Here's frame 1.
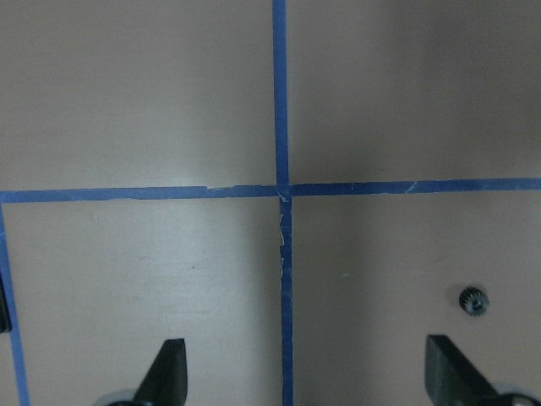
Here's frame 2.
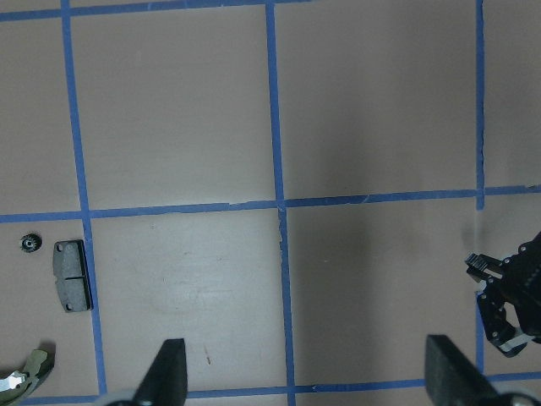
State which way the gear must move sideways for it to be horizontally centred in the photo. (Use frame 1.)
left
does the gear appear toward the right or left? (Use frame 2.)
left
